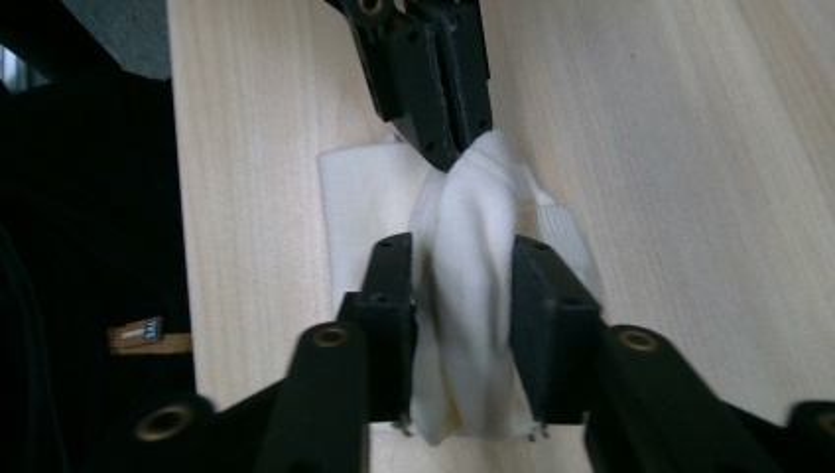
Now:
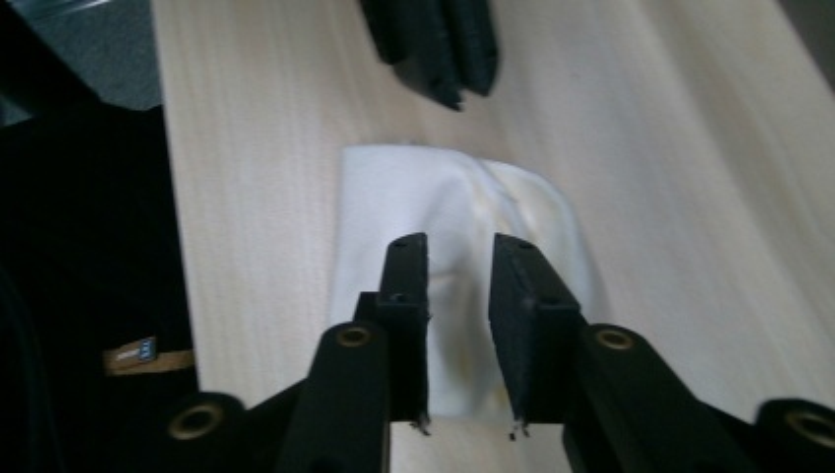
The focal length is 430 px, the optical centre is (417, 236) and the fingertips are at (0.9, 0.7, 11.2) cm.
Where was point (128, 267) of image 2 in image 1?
[136, 242]
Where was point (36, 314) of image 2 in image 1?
[41, 287]
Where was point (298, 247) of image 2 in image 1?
[308, 236]
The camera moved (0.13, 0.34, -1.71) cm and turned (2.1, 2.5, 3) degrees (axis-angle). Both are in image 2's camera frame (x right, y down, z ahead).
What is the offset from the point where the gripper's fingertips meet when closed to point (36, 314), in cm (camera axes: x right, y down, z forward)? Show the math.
In image 1: (41, 287)
Lens distortion: small
Without the rotation = (41, 287) rotated by (-2.1, -2.5, -3) degrees = (8, 327)
Parallax in x = 8 - 36 = -28 px
Pixels from centre = 8 - 417 = -409 px
Depth = (focal length · move right - pixels from centre · move ahead) / parallax = (430 · 0.13 - (-409) · (-1.71)) / (-28) = (55.9 - 699.39) / (-28) = -643.49 / (-28) = 23.0 cm
Right of the camera ≈ -20.6 cm
Down from the camera ≈ 4.2 cm
From the fingertips = (right, down, depth) - fingertips = (-20.6, 4.2, 23.0) - (0.9, 0.7, 11.2) = (-21.5, 3.5, 11.8) cm
Between the fingers? no
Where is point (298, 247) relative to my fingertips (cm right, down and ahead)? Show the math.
In image 1: (308, 236)
Lens distortion: small, but the point shifts too little to triangulate reliably
Estimated depth ≈ 16.7 cm
Right of the camera = (x - centre x) · depth / focal length = (298 - 417) · 16.7 / 430 = -4.6 cm
Down from the camera = (y - centre y) · depth / focal length = (247 - 236) · 16.7 / 430 = 0.4 cm
From the fingertips = (right, down, depth) - fingertips = (-4.6, 0.4, 16.7) - (0.9, 0.7, 11.2) = (-5.5, -0.3, 5.5) cm
Between the fingers? no
